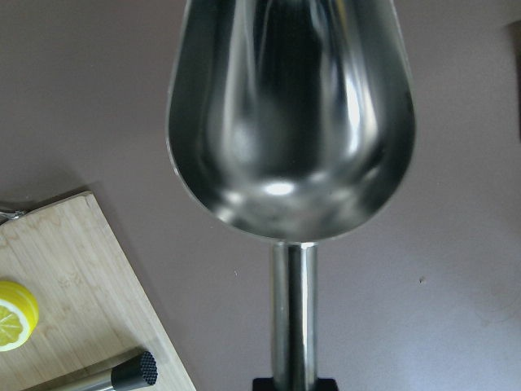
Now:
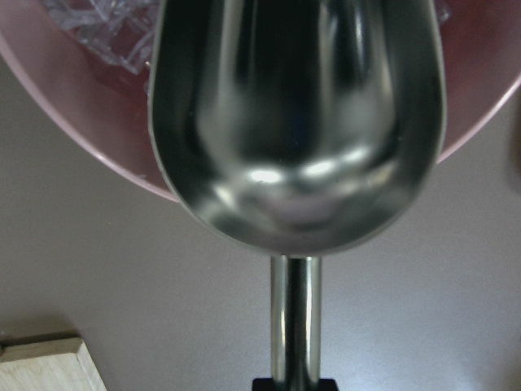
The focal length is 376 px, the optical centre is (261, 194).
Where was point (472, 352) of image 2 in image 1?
[470, 163]
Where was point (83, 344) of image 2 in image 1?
[92, 195]
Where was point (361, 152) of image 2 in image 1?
moved
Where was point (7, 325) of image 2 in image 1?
[29, 187]
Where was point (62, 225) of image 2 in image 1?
[56, 74]
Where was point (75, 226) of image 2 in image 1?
[66, 73]
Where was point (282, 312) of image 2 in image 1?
moved
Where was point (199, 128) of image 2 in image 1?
moved
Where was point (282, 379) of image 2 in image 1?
on the gripper
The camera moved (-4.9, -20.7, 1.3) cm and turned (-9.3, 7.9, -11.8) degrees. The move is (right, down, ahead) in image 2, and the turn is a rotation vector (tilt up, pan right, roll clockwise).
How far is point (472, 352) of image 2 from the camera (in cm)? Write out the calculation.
In image 1: (470, 163)
Lens distortion: small
Without the rotation = (470, 163) rotated by (9.3, -7.9, 11.8) degrees = (418, 141)
Shift in y = 141 - 352 = -211 px
Pixels from centre = 141 - 194 = -53 px
Depth = (focal length · move down - pixels from centre · move ahead) / shift = (376 · (-20.7) - (-53) · 1.3) / (-211) = (-7783.2 - (-68.9)) / (-211) = -7714.3 / (-211) = 36.6 cm
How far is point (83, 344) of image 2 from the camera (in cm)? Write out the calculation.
In image 1: (92, 195)
Lens distortion: small
Without the rotation = (92, 195) rotated by (9.3, -7.9, 11.8) degrees = (31, 87)
Shift in y = 87 - 344 = -257 px
Pixels from centre = 87 - 194 = -107 px
Depth = (focal length · move down - pixels from centre · move ahead) / shift = (376 · (-20.7) - (-107) · 1.3) / (-257) = (-7783.2 - (-139.1)) / (-257) = -7644.1 / (-257) = 29.7 cm
